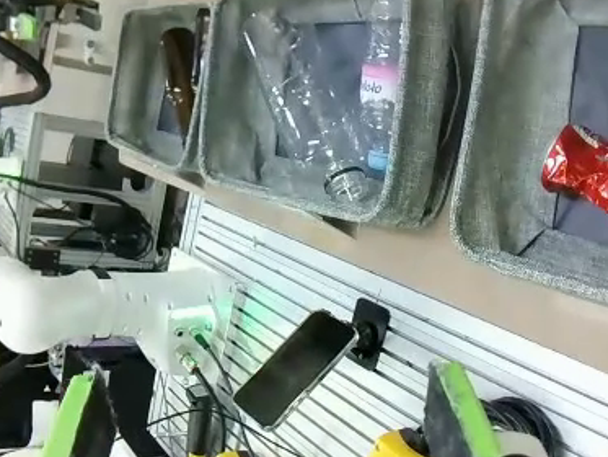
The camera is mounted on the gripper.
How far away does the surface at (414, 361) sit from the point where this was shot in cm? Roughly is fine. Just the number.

70

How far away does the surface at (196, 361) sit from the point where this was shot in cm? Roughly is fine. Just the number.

97

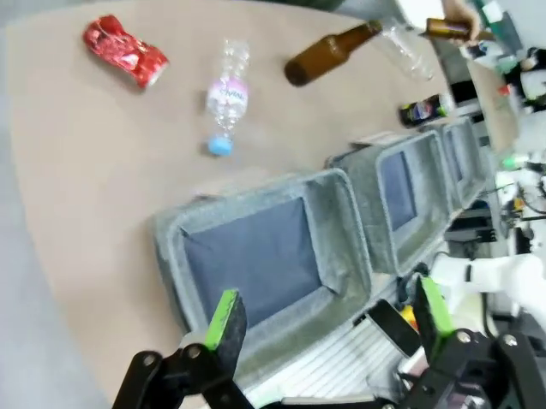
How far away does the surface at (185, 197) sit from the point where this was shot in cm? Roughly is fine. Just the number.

40

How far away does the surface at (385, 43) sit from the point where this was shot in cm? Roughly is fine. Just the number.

74

